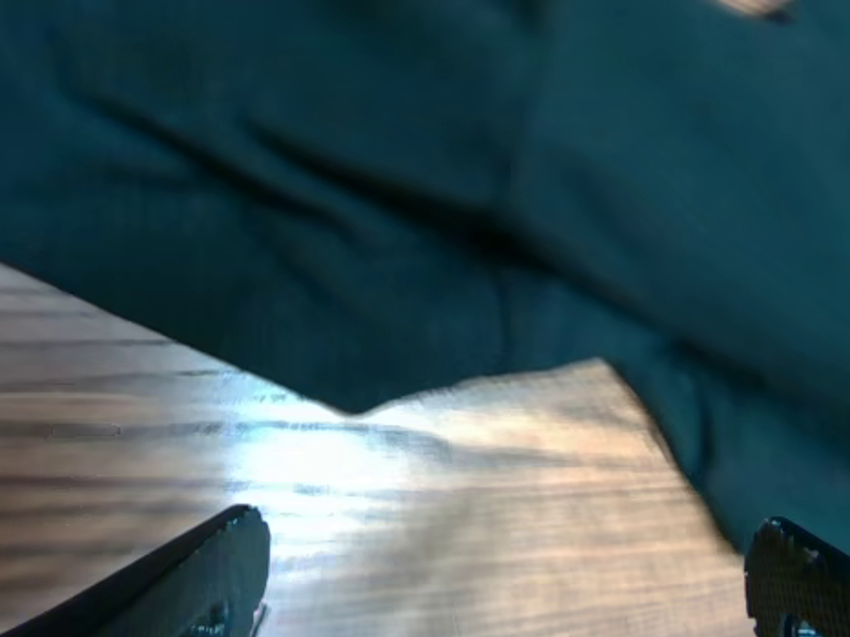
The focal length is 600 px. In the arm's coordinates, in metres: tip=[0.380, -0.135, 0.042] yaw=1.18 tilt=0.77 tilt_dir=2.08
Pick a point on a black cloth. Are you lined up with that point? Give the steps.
Black cloth: at (404, 198)
Where the gripper would land, going straight down: (392, 494)
Error right in the picture ≈ -0.001 m
Error up in the picture ≈ 0.071 m
Picture right, in the arm's axes = (cos(yaw), sin(yaw)) = (cos(1.18), sin(1.18)) = (0.381, 0.925)
Picture up, in the arm's axes = (-sin(yaw), cos(yaw)) = (-0.925, 0.381)
Move = error right × picture right + error up × picture up = -0.001 × (0.381, 0.925) + 0.071 × (-0.925, 0.381) = (-0.066, 0.026) m
Goal = tip + move = (0.380, -0.135) + (-0.066, 0.026) = (0.314, -0.109) m
Distance to move = √((-0.066)² + 0.026²) = 0.071 m
Lined up (within 0.02 m)? 0.071 ≥ 0.02, so no
